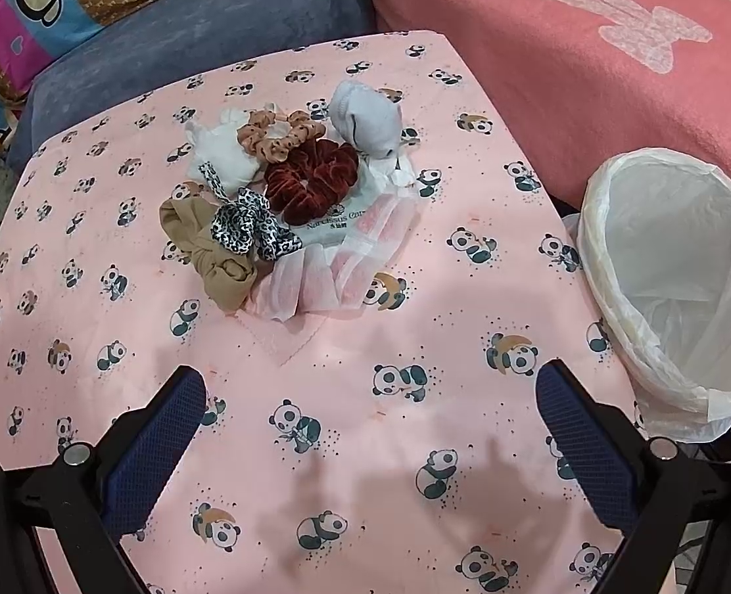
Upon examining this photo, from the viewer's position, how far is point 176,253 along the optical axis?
1.050 ft

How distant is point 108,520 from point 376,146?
289mm

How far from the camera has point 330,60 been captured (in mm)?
427

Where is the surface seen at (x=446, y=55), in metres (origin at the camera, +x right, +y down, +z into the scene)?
(0.097, -0.286, 0.415)

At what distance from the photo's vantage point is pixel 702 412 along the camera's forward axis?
0.197 metres

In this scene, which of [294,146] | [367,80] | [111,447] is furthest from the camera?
[367,80]

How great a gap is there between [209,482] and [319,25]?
0.759 meters

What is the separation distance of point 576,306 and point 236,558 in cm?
28.4

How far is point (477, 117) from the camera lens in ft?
1.159

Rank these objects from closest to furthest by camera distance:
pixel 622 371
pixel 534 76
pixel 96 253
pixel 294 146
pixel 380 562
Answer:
pixel 380 562
pixel 622 371
pixel 294 146
pixel 96 253
pixel 534 76

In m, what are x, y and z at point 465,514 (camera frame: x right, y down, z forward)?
(0.058, 0.132, 0.212)

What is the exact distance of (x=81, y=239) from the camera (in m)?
0.346

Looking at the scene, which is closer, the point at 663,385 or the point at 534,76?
the point at 663,385

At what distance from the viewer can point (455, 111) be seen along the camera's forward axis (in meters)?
0.361

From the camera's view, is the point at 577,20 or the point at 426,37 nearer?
the point at 577,20

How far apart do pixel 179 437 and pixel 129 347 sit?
0.235 m

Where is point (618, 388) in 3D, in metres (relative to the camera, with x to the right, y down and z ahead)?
(0.168, 0.066, 0.229)

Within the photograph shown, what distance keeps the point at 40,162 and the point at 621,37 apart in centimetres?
82.5

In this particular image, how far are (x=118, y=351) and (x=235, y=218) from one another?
6.02 inches

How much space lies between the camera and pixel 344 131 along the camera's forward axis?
296 mm

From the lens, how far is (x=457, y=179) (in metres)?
0.323

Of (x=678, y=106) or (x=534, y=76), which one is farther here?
(x=534, y=76)

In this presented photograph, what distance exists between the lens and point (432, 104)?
14.49 inches
